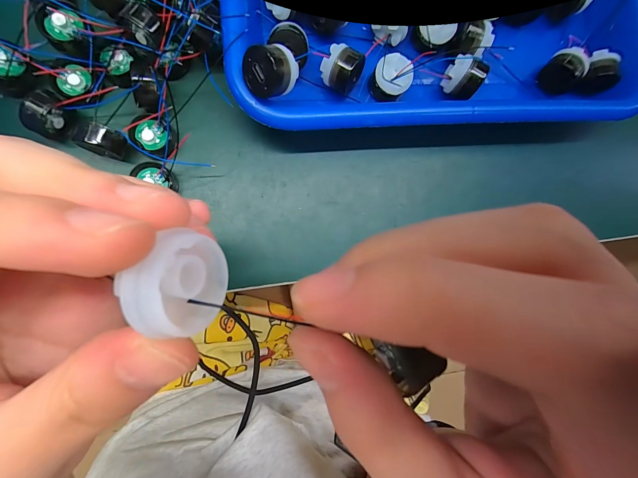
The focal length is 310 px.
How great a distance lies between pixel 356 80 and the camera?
6.79 inches

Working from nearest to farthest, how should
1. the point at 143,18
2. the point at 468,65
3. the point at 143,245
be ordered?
the point at 143,245, the point at 143,18, the point at 468,65

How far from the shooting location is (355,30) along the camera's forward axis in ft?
0.579

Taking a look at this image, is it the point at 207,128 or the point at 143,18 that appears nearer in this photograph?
the point at 143,18

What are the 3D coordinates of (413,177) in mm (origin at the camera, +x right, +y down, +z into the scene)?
(58, -38, 188)

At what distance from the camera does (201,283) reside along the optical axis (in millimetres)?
61

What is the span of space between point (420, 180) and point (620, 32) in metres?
0.149

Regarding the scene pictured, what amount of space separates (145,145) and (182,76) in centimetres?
4.6

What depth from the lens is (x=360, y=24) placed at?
0.575ft

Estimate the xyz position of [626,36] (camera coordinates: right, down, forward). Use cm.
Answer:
(18.4, -12.1, 18.4)

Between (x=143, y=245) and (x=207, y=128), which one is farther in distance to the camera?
(x=207, y=128)

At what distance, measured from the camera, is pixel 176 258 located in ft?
0.176

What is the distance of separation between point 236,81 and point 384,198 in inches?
3.97

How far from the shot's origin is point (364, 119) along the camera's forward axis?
158 millimetres

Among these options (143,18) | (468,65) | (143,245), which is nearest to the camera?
(143,245)

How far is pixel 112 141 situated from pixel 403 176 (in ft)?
0.518

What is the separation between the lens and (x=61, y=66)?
15.5 cm

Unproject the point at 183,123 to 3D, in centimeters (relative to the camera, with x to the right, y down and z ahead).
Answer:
(-7.4, -6.4, 16.9)

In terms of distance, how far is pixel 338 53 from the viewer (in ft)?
0.525

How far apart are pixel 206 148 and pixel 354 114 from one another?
0.082 meters

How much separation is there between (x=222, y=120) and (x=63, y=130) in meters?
0.078

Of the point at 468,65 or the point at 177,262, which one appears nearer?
the point at 177,262

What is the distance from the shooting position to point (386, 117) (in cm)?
15.8
